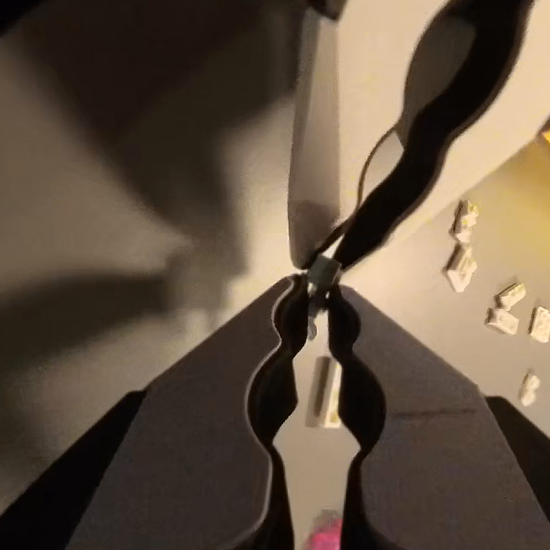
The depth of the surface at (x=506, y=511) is 0.069 m.
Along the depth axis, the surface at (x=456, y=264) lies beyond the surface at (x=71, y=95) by 0.105 m.
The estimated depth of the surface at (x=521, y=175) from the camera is 0.279 m.
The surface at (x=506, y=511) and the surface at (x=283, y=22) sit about 0.148 m from each other.
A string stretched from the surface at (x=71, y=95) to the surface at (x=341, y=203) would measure 0.064 m.
